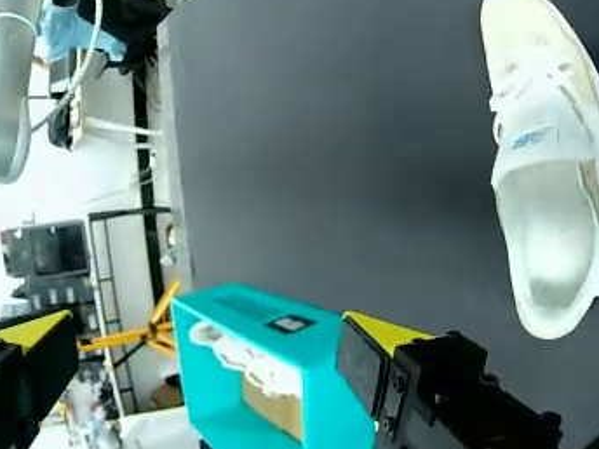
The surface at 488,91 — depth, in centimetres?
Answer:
Somewhere near 31.8 centimetres.
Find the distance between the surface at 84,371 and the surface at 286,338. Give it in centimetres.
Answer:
They're about 269.5 centimetres apart.
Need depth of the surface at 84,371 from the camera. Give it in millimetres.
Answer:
Approximately 2360 millimetres.
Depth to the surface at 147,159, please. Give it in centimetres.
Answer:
Roughly 298.7 centimetres from the viewpoint.
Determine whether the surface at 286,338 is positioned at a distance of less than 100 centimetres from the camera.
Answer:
yes
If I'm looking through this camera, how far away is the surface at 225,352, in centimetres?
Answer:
It's about 55.3 centimetres away.
